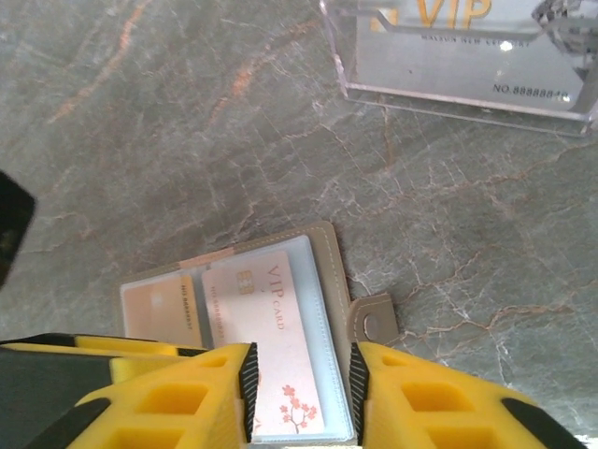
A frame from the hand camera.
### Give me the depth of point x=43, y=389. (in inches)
Maybe 3 in.

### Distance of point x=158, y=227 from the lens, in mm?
It's about 232 mm away.

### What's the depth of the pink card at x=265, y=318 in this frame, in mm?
It's 182 mm away.

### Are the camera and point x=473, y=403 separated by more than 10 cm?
Nope.

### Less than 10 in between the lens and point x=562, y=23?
Yep.

